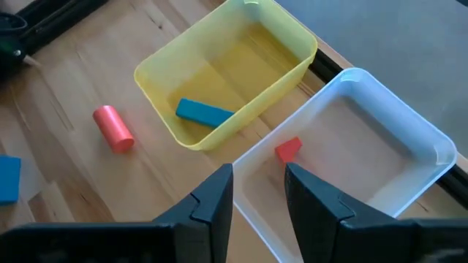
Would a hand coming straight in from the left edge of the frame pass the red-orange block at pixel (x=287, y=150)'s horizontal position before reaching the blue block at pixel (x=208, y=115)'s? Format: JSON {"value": "no"}
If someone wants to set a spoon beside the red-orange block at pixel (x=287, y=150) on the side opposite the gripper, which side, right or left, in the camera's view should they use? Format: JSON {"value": "right"}
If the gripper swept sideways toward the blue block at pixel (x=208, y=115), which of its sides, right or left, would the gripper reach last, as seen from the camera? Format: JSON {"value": "left"}
